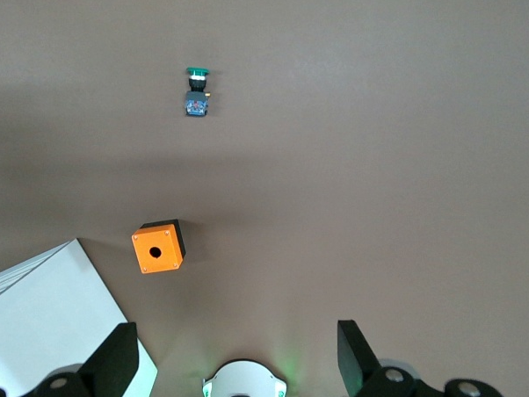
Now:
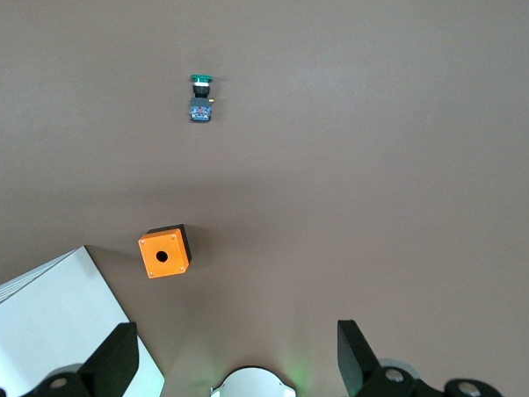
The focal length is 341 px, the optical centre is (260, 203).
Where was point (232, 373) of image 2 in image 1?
[224, 366]
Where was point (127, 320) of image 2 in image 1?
[122, 314]
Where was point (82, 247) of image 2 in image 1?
[74, 239]
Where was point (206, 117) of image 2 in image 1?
[201, 111]
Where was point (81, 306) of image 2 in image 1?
[74, 301]
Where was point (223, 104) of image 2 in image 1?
[220, 98]
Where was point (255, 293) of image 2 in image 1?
[248, 289]
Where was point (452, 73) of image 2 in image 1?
[456, 72]
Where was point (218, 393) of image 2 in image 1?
[210, 384]
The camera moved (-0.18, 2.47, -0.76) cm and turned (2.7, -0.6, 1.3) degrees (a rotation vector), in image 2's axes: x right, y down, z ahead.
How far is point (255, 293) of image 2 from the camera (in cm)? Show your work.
Match in image 1: (248, 289)
Lens distortion: small
Without the rotation = (248, 289) rotated by (-2.7, 0.6, -1.3) degrees = (254, 306)
Disparity in y = 306 - 293 = 13 px
Pixels from centre = 306 - 203 = 103 px
Depth = (focal length * move down - pixels from centre * move ahead) / disparity = (341 * 2.47 - 103 * (-0.76)) / 13 = (842.27 - (-78.28)) / 13 = 920.55 / 13 = 70.8 cm
